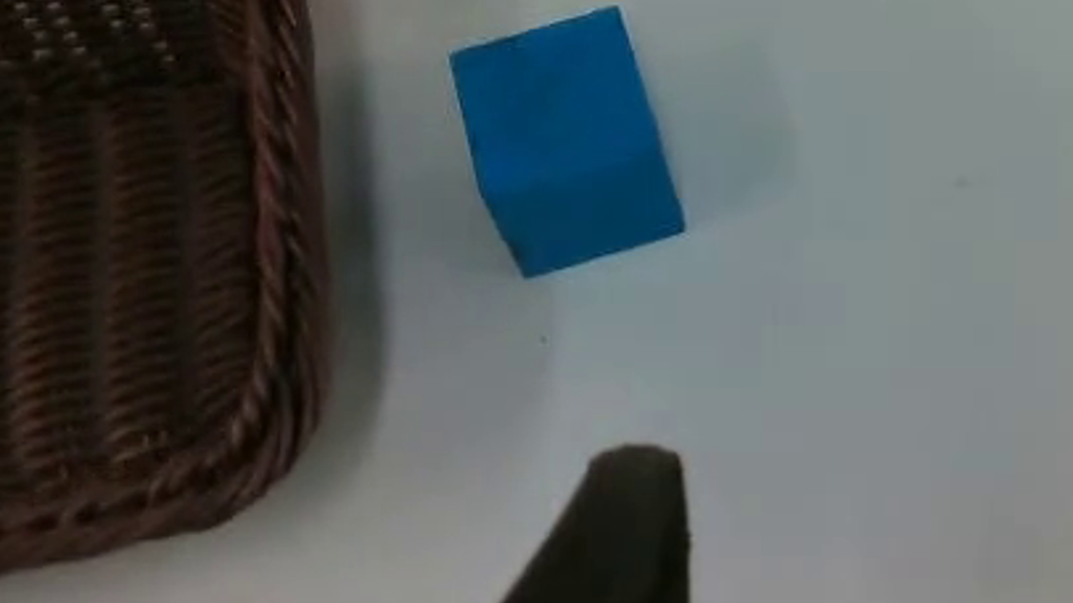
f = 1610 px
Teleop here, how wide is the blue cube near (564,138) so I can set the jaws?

Approximately 4.8 centimeters

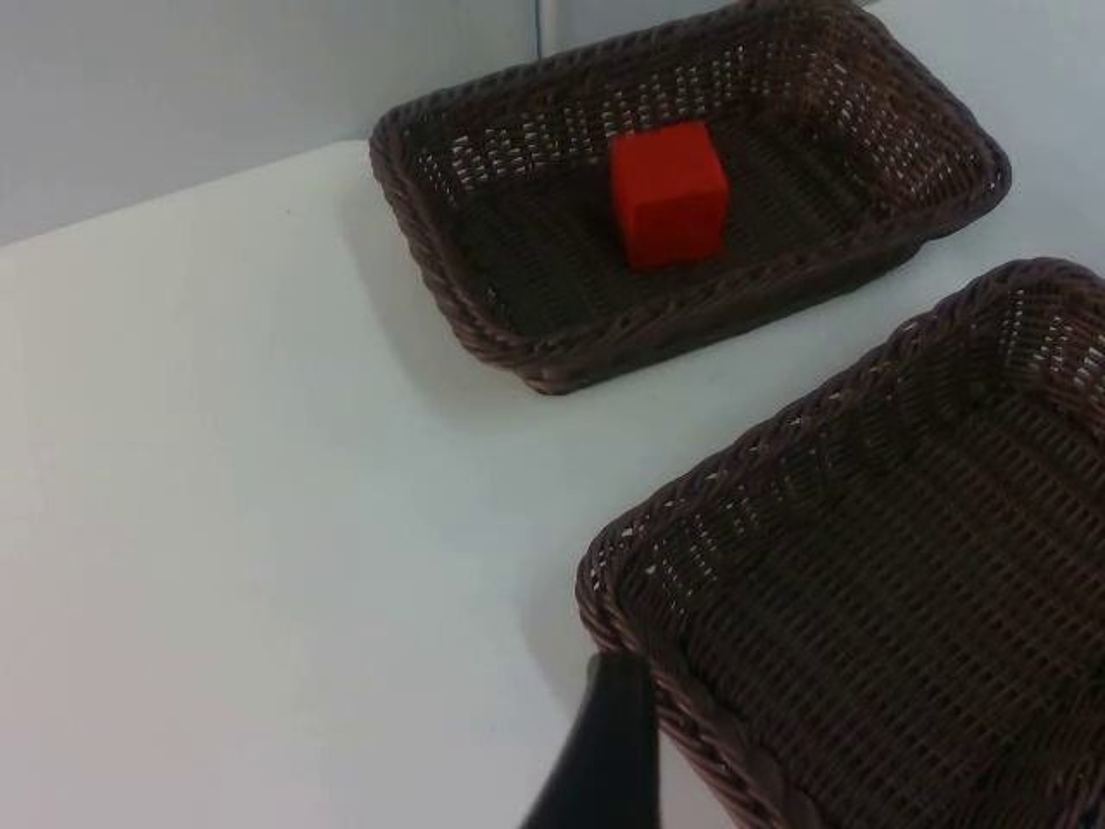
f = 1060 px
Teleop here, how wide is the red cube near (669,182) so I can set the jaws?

Approximately 5.8 centimeters

